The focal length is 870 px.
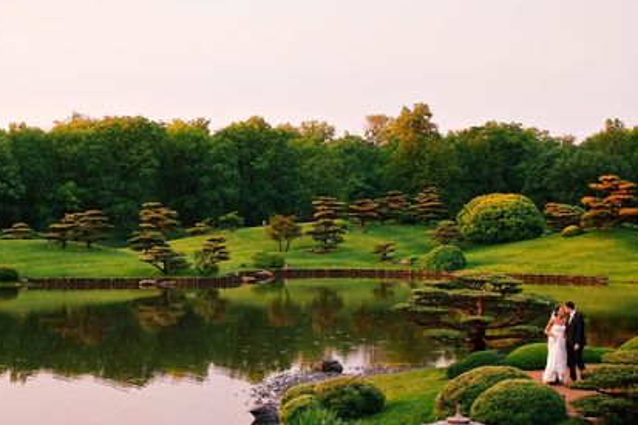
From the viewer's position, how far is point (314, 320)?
42978 millimetres

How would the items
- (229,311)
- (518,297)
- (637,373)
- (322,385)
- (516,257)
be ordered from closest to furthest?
(637,373) → (322,385) → (518,297) → (229,311) → (516,257)

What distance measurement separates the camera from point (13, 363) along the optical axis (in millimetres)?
29810

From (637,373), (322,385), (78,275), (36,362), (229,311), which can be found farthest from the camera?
(78,275)

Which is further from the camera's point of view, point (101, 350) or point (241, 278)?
point (241, 278)

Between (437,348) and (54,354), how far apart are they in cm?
1461

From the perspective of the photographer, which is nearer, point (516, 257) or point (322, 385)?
point (322, 385)

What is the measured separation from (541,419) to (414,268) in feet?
177

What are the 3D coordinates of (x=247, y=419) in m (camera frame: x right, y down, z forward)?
(-1.87, 5.47, 22.70)

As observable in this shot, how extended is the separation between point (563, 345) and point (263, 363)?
13.1 meters

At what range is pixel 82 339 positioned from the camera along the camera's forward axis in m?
35.9

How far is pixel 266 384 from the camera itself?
27.1 metres

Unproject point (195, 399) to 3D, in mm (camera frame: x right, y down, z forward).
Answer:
(-3591, 5446, 24947)

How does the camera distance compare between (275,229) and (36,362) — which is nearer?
(36,362)

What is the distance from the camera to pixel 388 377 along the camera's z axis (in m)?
24.6

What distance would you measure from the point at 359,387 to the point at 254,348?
1369 centimetres

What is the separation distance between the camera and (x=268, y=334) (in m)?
37.9

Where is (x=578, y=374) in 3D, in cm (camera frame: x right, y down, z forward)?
(605, 383, 2094)

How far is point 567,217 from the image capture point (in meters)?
82.6

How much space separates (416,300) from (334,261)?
47.0 meters

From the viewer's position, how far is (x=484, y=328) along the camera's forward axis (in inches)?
1004

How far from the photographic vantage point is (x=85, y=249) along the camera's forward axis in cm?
7114

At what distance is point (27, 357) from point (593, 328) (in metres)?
23.9
